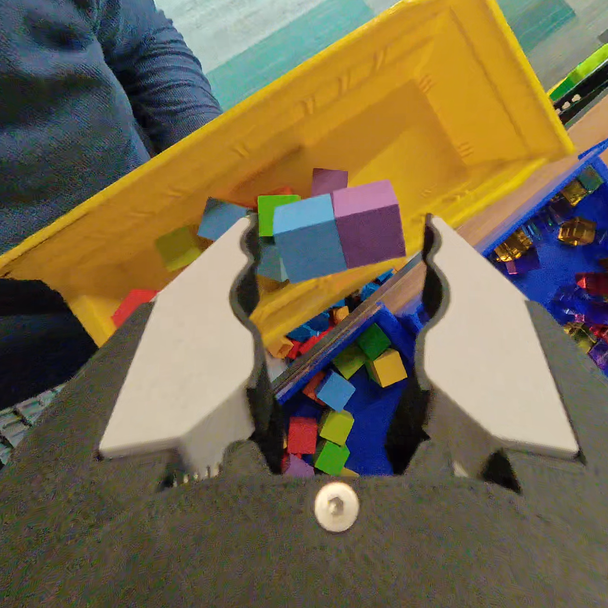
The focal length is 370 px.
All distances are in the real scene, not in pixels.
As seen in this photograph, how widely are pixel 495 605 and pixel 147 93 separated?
0.44 meters

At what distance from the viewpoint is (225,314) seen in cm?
8.9

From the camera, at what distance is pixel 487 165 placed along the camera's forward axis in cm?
21.5

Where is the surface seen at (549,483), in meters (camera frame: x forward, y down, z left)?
(0.057, 0.027, -0.037)

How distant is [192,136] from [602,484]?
0.18m

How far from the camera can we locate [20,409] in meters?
1.14

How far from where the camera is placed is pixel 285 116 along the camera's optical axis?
194mm

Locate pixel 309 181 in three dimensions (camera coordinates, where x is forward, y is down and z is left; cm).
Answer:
(26.1, -9.2, -0.5)

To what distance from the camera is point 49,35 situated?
19.9 cm

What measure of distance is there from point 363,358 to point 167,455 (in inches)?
12.16

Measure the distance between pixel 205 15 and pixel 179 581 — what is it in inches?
79.68

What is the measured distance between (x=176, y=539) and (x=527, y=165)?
19.9cm

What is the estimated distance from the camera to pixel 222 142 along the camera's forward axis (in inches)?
7.32

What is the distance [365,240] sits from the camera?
0.445ft

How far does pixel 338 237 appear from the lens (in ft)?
0.44

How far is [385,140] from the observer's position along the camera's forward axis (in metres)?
0.25

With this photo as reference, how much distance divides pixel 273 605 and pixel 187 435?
0.03 metres

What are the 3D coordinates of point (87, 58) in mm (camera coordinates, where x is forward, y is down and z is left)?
(219, -151, 130)
